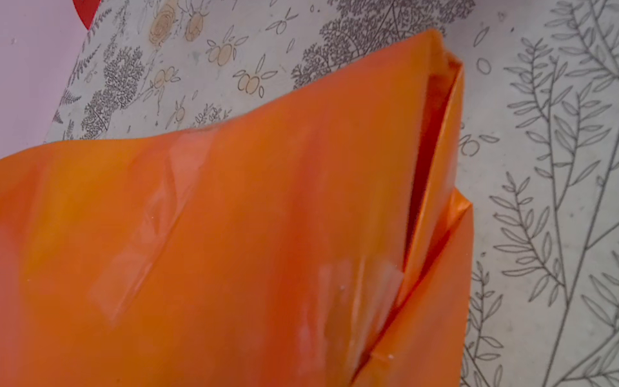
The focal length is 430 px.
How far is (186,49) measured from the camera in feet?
0.934

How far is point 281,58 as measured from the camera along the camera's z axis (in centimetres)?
23.2

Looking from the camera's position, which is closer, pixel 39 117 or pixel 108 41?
pixel 108 41

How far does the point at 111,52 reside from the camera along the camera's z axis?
344mm

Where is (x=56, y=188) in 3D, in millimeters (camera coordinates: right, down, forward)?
(-95, -1, 161)

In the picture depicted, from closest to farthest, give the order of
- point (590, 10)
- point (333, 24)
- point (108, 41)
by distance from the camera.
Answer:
1. point (590, 10)
2. point (333, 24)
3. point (108, 41)

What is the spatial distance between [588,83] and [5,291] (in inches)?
8.31

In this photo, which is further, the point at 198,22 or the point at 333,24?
the point at 198,22

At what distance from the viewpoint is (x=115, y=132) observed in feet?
1.009

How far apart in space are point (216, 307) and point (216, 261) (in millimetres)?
12

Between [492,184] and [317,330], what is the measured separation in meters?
0.098

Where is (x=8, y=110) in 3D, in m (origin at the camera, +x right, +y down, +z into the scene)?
(-0.255, -0.063, 0.370)

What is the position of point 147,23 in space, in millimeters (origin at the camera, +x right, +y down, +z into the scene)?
(-116, -110, 323)

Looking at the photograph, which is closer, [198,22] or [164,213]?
[164,213]

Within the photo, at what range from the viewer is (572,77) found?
0.490 ft

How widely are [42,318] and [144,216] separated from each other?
0.168ft

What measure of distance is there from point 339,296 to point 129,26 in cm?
32.3

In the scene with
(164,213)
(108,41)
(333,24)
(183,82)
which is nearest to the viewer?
(164,213)

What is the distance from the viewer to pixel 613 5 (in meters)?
0.150

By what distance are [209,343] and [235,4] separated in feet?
0.705

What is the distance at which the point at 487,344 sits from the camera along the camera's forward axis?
0.134 meters

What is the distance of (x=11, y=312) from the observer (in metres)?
0.149

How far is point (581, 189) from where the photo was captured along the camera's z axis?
0.136 m
